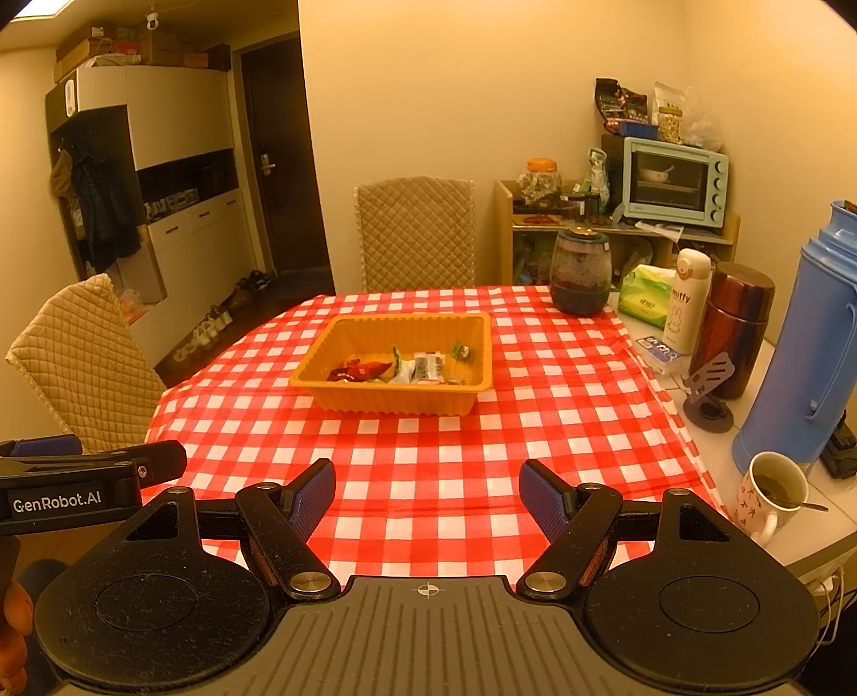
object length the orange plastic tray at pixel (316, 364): 27.8 centimeters.
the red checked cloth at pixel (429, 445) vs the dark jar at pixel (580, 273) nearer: The red checked cloth.
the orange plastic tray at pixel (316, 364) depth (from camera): 59.7 centimeters.
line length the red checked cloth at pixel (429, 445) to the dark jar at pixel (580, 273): 45.7 centimeters.
